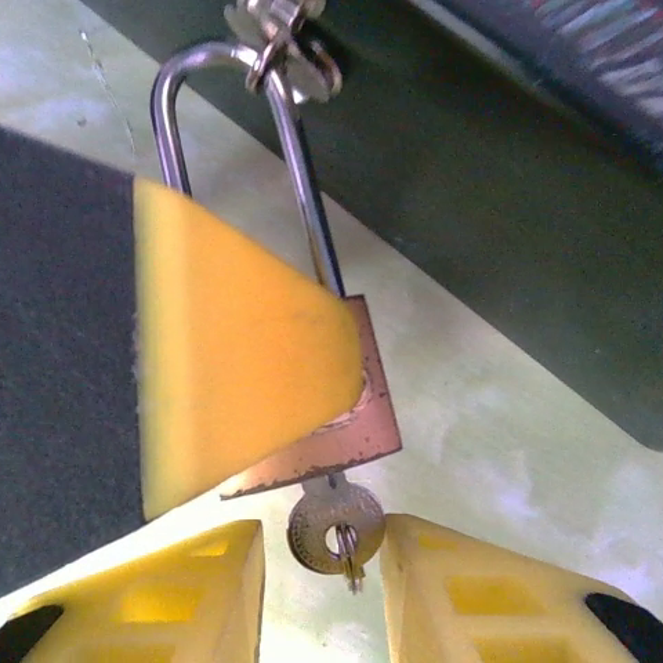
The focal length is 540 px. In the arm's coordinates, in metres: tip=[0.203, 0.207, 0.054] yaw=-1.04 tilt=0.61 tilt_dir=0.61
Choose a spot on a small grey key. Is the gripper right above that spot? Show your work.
Small grey key: pixel (334, 525)
Where the gripper would land: (322, 543)
Error right in the picture ≈ 0.003 m
Error up in the picture ≈ 0.004 m
Picture right, in the arm's axes = (cos(yaw), sin(yaw)) = (cos(-1.04), sin(-1.04)) = (0.506, -0.862)
Picture up, in the arm's axes = (-sin(yaw), cos(yaw)) = (0.862, 0.506)
Move = error right × picture right + error up × picture up = 0.003 × (0.506, -0.862) + 0.004 × (0.862, 0.506) = (0.005, -0.001) m
New position = tip + move = (0.203, 0.207) + (0.005, -0.001) = (0.208, 0.206) m
Distance to move = √(0.005² + (-0.001)²) = 0.005 m
Lined up (within 0.02 m)? 0.005 < 0.02, so yes
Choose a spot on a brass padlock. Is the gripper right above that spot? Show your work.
Brass padlock: pixel (366, 406)
Where the gripper would land: (322, 543)
Error right in the picture ≈ 0.009 m
Error up in the picture ≈ 0.023 m
Picture right, in the arm's axes = (cos(yaw), sin(yaw)) = (cos(-1.04), sin(-1.04)) = (0.506, -0.862)
Picture up, in the arm's axes = (-sin(yaw), cos(yaw)) = (0.862, 0.506)
Move = error right × picture right + error up × picture up = 0.009 × (0.506, -0.862) + 0.023 × (0.862, 0.506) = (0.024, 0.004) m
New position = tip + move = (0.203, 0.207) + (0.024, 0.004) = (0.227, 0.211) m
Distance to move = √(0.024² + 0.004²) = 0.024 m
Lined up (within 0.02 m)? 0.024 ≥ 0.02, so no
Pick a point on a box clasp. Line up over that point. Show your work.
Box clasp: pixel (282, 33)
Where the gripper would land: (322, 543)
Error right in the picture ≈ -0.001 m
Error up in the picture ≈ 0.074 m
Picture right, in the arm's axes = (cos(yaw), sin(yaw)) = (cos(-1.04), sin(-1.04)) = (0.506, -0.862)
Picture up, in the arm's axes = (-sin(yaw), cos(yaw)) = (0.862, 0.506)
Move = error right × picture right + error up × picture up = -0.001 × (0.506, -0.862) + 0.074 × (0.862, 0.506) = (0.063, 0.038) m
New position = tip + move = (0.203, 0.207) + (0.063, 0.038) = (0.266, 0.245) m
Distance to move = √(0.063² + 0.038²) = 0.074 m
Lined up to begin with (within 0.02 m)? 0.074 ≥ 0.02, so no
